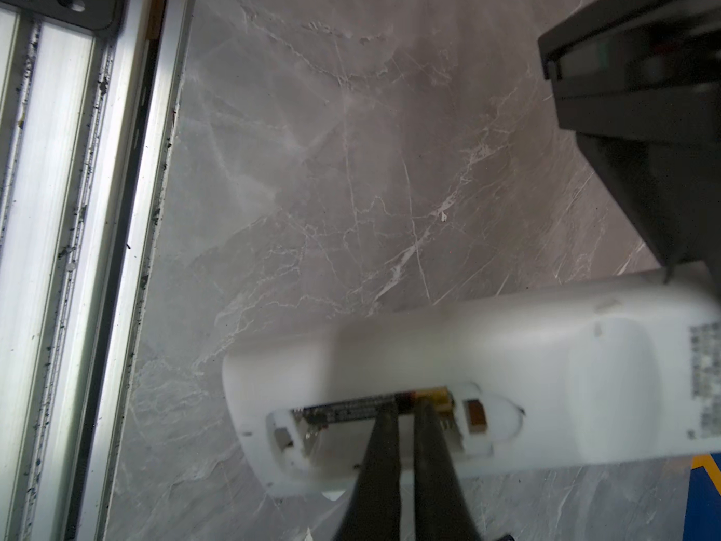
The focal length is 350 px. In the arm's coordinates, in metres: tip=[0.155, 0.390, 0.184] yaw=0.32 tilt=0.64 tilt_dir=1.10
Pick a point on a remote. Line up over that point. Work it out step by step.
Remote: at (519, 360)
Where the gripper would land: (294, 288)
Error right in the picture ≈ 0.021 m
Error up in the picture ≈ 0.018 m (measured parallel to the ground, though from here the point appears below the landing spot)
Picture right, in the arm's axes = (cos(yaw), sin(yaw)) = (cos(0.32), sin(0.32)) = (0.949, 0.315)
Picture up, in the arm's axes = (-sin(yaw), cos(yaw)) = (-0.315, 0.949)
Move = error right × picture right + error up × picture up = 0.021 × (0.949, 0.315) + 0.018 × (-0.315, 0.949) = (0.014, 0.024) m
New position = tip + move = (0.155, 0.390) + (0.014, 0.024) = (0.169, 0.414) m
Distance to move = √(0.014² + 0.024²) = 0.028 m
Already lined up (within 0.02 m)? 0.028 ≥ 0.02, so no
